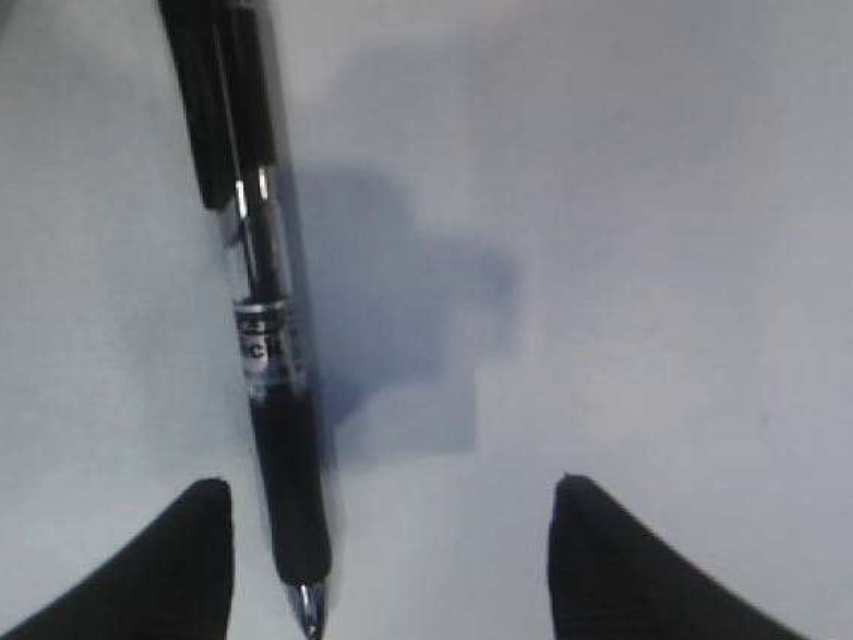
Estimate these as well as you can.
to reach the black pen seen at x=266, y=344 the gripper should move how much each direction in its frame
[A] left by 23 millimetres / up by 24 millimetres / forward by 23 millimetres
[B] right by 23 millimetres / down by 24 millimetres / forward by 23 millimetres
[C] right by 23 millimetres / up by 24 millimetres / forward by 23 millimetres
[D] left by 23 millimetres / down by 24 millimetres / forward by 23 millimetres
A
